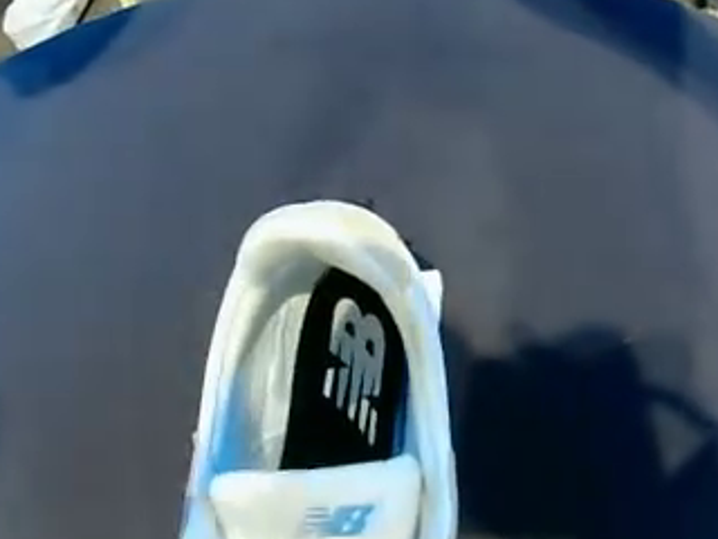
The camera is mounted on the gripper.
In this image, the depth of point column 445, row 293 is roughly 25 cm.
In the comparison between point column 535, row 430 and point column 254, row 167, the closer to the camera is point column 535, row 430.
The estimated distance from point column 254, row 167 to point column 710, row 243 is 28 cm.
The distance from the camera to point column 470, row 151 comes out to 26 cm.
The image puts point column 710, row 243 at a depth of 24 cm.
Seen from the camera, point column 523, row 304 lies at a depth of 24 cm.
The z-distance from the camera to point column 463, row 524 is 22 cm.
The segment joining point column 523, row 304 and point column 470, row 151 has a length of 9 cm.
